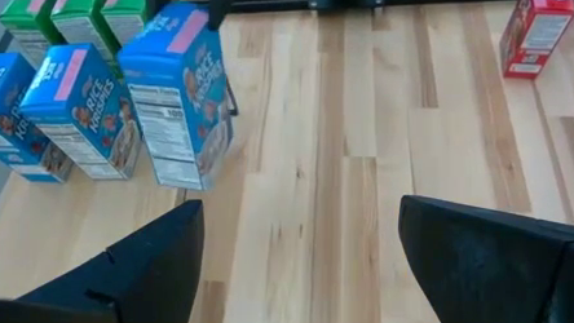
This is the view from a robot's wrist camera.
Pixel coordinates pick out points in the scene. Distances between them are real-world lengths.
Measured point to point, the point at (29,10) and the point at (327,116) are 391 mm apart.
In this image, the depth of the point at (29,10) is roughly 377 mm.
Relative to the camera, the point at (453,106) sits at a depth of 595 mm.
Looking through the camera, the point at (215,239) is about 531 mm away.
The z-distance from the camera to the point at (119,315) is 60 mm.
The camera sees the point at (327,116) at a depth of 609 mm.
